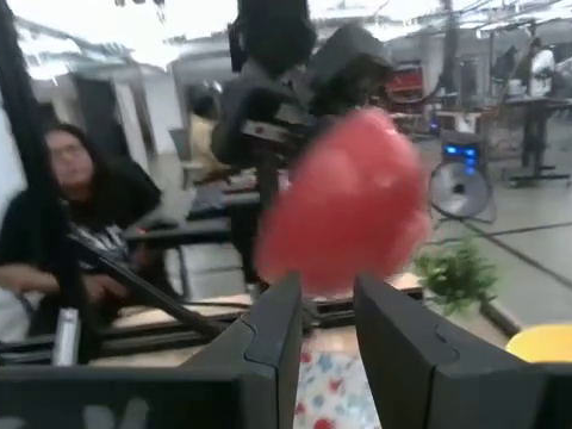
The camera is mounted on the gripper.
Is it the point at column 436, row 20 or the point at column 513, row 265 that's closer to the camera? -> point at column 513, row 265
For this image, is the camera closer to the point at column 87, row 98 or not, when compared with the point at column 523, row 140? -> yes
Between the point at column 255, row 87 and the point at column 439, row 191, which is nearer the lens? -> point at column 255, row 87
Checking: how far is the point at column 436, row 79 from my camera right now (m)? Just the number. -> 4.21
